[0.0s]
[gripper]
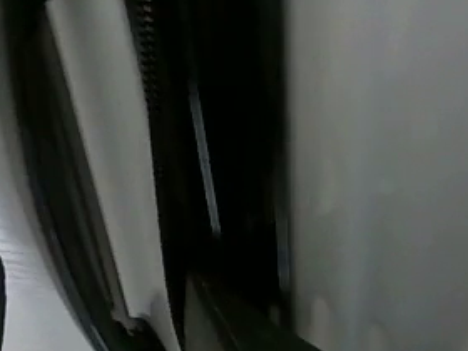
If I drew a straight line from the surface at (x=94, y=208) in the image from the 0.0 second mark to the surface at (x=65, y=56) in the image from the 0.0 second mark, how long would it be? 43 mm
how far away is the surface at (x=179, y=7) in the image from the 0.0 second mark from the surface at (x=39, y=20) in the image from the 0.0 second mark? 30 mm
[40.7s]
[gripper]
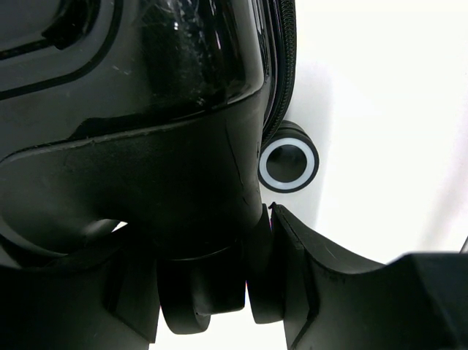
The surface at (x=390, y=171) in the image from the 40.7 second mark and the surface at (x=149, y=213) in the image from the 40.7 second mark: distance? 253 mm
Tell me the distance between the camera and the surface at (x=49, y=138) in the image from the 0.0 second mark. 143 mm
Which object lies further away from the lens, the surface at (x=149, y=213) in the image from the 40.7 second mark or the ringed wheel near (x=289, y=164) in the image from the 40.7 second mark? the ringed wheel near (x=289, y=164) in the image from the 40.7 second mark
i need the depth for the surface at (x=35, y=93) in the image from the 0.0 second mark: 135 mm
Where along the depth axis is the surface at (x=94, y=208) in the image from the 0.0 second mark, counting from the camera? 161 mm
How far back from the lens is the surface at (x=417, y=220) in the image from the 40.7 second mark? 291 mm
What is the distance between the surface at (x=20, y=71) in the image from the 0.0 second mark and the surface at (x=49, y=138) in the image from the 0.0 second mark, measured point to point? 18 mm
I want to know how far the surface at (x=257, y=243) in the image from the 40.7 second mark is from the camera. 113 mm
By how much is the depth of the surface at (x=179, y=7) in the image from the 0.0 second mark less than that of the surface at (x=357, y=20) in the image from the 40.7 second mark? 109 mm
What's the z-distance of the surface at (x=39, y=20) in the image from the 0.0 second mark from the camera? 127 mm
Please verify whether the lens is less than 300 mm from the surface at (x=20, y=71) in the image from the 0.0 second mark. yes
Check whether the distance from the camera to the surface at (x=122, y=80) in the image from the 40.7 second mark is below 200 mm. yes
